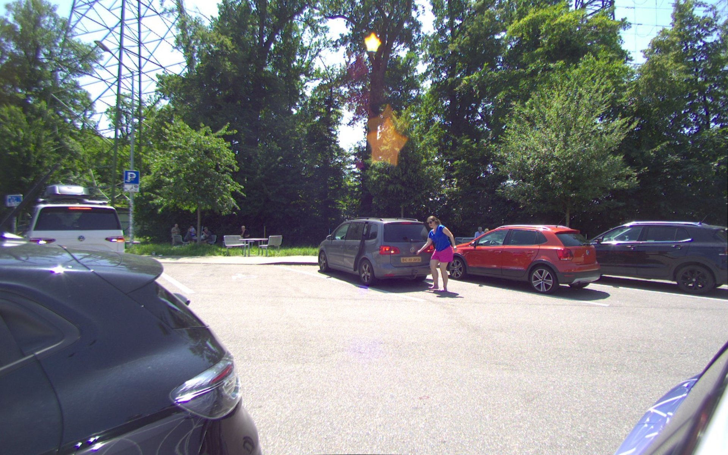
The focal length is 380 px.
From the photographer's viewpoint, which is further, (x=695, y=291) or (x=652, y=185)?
(x=652, y=185)

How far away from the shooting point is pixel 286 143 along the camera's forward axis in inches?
1168

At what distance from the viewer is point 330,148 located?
2626 cm

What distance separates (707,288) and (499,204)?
15815 millimetres

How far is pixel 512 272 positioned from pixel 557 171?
9345 millimetres

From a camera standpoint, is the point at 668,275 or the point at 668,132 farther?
the point at 668,132

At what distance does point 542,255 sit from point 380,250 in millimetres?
3593

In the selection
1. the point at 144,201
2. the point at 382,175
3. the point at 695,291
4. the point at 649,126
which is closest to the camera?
the point at 695,291

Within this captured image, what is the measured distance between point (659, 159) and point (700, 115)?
6441 mm

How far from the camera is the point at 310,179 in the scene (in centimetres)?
2801

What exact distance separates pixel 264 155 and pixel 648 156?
22.8m

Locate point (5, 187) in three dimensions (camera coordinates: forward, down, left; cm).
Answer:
(2630, -238, 2470)

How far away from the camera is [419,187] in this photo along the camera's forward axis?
18148mm

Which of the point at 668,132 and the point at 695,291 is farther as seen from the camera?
the point at 668,132

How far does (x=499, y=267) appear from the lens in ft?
30.1

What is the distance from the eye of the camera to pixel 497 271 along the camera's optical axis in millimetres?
9270

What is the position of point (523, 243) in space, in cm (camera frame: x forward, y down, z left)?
(871, 45, -381)

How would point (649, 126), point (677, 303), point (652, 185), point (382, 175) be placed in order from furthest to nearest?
point (649, 126), point (652, 185), point (382, 175), point (677, 303)

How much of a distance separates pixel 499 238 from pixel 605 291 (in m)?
2.65

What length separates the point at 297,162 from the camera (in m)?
28.4

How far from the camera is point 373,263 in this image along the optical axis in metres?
8.89

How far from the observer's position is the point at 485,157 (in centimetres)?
2996

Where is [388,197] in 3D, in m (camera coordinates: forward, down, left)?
(18.83, -1.22, -1.49)
